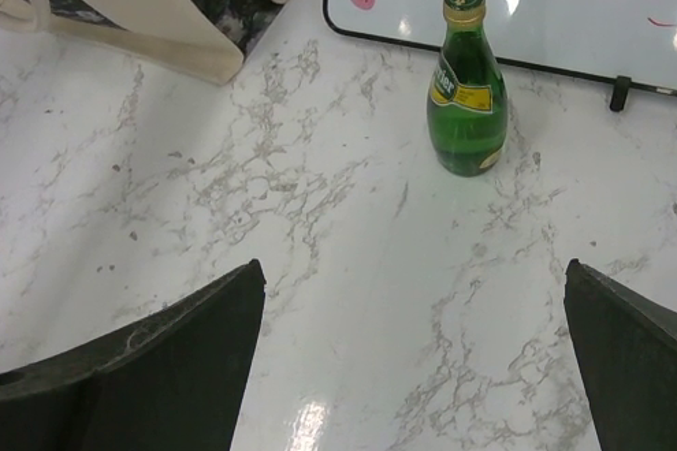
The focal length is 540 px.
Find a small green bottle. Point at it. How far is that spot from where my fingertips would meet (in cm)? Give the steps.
Where the fingertips would meet: at (411, 278), depth ~ 14.9 cm
Small green bottle: at (468, 112), depth ~ 41.0 cm
Ahead = object depth - fingertip depth = 41.0 - 14.9 = 26.1 cm
Right of the fingertips ~ 4.0 cm
Down from the fingertips ~ -9.0 cm
Straight-line distance = sqrt(ahead**2 + right**2 + down**2) = sqrt(26.1**2 + 4.0**2 + (-9.0)**2) = 27.9 cm
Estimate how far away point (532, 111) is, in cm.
52.2
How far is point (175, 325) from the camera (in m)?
0.101
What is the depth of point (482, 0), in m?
0.341
